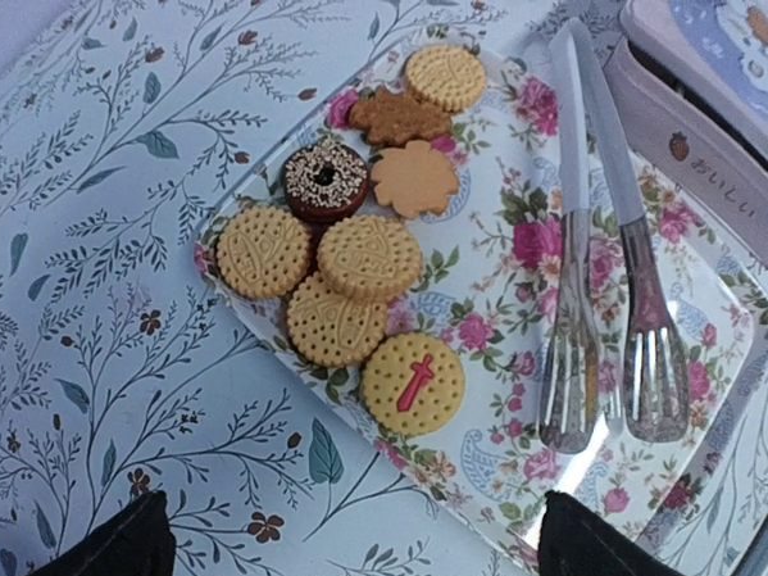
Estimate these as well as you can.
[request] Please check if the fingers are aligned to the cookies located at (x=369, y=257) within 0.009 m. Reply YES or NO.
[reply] NO
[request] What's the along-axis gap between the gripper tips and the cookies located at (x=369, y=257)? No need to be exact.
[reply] roughly 5 in
